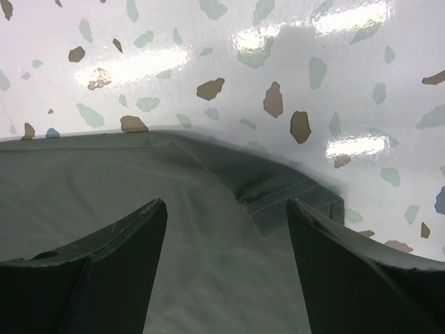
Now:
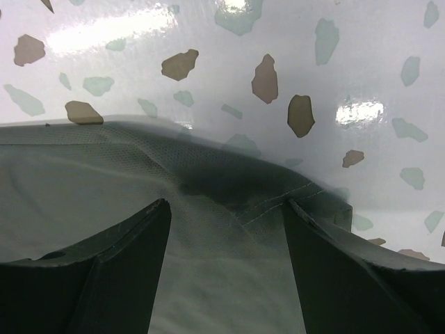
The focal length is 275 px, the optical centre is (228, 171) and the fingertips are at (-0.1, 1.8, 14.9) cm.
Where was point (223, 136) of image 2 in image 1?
[241, 142]
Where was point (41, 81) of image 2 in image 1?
[105, 100]
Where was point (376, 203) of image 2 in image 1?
[363, 198]
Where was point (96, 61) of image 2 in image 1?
[148, 86]
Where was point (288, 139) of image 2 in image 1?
[291, 145]
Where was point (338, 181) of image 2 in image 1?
[331, 179]
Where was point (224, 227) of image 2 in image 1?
[239, 220]
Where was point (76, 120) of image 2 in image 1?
[127, 129]
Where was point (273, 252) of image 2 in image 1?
[281, 242]
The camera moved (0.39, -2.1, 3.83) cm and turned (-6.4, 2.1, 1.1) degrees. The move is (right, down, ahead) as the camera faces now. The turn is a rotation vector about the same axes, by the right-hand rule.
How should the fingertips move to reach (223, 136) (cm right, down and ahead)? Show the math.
In image 1: (241, 142)
Lens distortion: small
Without the rotation = (241, 142) rotated by (6.4, -2.1, -1.1) degrees = (230, 110)
Disparity in y = 110 - 136 = -26 px
Pixels from centre = 110 - 171 = -61 px
Depth = (focal length × move down - pixels from centre × move ahead) / disparity = (275 × (-2.1) - (-61) × 3.83) / (-26) = (-577.5 - (-233.63)) / (-26) = -343.87 / (-26) = 13.2 cm
Right of the camera = (x - centre x) × depth / focal length = (223 - 228) × 13.2 / 275 = -0.2 cm
Down from the camera = (y - centre y) × depth / focal length = (136 - 171) × 13.2 / 275 = -1.7 cm
From the fingertips = (right, down, depth) - fingertips = (-0.2, -1.7, 13.2) - (-0.1, 1.8, 14.9) = (-0.1, -3.5, -1.7) cm
Between the fingers? no
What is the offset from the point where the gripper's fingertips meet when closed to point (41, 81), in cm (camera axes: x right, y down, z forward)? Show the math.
In image 1: (105, 100)
Lens distortion: small
Without the rotation = (105, 100) rotated by (6.4, -2.1, -1.1) degrees = (86, 67)
Disparity in x = 86 - 41 = 45 px
Pixels from centre = 86 - 228 = -142 px
Depth = (focal length × move right - pixels from centre × move ahead) / disparity = (275 × 0.39 - (-142) × 3.83) / 45 = (107.25 - (-543.86)) / 45 = 651.11 / 45 = 14.5 cm
Right of the camera ≈ -10.0 cm
Down from the camera ≈ -4.8 cm
From the fingertips = (right, down, depth) - fingertips = (-10.0, -4.8, 14.5) - (-0.1, 1.8, 14.9) = (-9.9, -6.6, -0.4) cm
Between the fingers? no
